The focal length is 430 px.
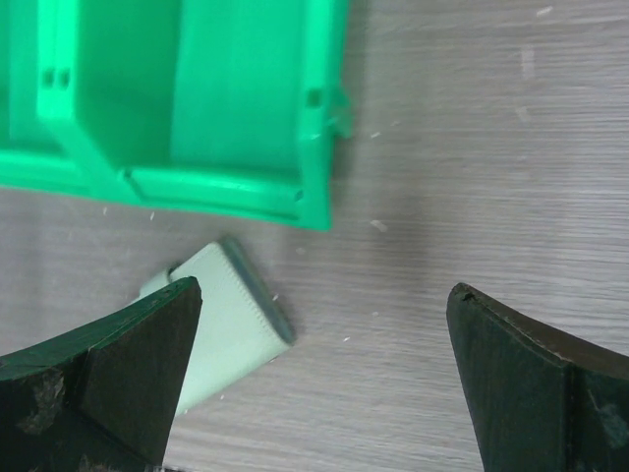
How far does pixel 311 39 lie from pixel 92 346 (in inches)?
5.07

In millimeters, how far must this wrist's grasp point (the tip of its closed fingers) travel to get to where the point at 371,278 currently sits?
100

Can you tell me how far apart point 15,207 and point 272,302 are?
0.19m

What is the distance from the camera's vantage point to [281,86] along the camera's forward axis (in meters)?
0.24

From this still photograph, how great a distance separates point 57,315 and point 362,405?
0.22m

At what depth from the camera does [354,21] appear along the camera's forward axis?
0.23m

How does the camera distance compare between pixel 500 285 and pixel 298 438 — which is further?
pixel 298 438

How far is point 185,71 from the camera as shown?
255 millimetres

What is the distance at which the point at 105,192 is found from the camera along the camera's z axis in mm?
234

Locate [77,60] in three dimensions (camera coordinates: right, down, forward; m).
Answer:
(-0.101, -0.075, 0.185)

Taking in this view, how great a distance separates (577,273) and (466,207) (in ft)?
0.22

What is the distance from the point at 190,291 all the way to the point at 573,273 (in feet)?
0.64

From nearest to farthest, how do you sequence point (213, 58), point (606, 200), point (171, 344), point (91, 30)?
1. point (171, 344)
2. point (91, 30)
3. point (606, 200)
4. point (213, 58)

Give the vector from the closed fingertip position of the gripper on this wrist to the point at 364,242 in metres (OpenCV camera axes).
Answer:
(0.026, -0.016, 0.094)

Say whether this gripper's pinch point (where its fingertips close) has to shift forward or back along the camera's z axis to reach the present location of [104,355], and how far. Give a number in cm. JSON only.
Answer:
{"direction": "back", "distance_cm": 6.0}

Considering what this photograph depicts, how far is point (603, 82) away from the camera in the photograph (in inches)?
8.15

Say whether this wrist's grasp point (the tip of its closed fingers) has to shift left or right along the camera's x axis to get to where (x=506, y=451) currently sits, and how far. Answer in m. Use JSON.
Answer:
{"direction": "right", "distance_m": 0.044}

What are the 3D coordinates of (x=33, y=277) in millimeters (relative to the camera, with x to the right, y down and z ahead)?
(-195, 29, 300)

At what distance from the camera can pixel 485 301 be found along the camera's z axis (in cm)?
11.9

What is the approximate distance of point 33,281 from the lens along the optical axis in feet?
0.98

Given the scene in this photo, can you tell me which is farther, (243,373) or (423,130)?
(243,373)

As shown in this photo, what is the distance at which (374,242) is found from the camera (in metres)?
0.24

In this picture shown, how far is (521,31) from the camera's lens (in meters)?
0.21

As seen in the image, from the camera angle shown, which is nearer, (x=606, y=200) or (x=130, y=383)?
(x=130, y=383)

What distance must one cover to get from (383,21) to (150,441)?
221mm

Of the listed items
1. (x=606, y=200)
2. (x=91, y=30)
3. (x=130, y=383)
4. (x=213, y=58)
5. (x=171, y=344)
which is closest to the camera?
(x=130, y=383)

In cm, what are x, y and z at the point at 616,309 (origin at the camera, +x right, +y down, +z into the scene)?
(16.0, 3.9, 21.6)
